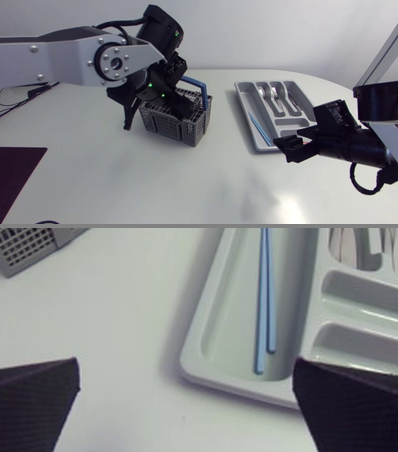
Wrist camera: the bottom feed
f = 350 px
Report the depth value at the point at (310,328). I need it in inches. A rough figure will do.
10 in
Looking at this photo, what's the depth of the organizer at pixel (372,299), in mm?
286 mm
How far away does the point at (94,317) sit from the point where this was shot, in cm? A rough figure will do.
30 cm
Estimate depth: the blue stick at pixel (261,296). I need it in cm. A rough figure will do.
31 cm
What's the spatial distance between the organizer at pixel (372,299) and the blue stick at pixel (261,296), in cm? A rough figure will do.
10 cm
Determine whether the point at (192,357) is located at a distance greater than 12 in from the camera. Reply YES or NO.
NO
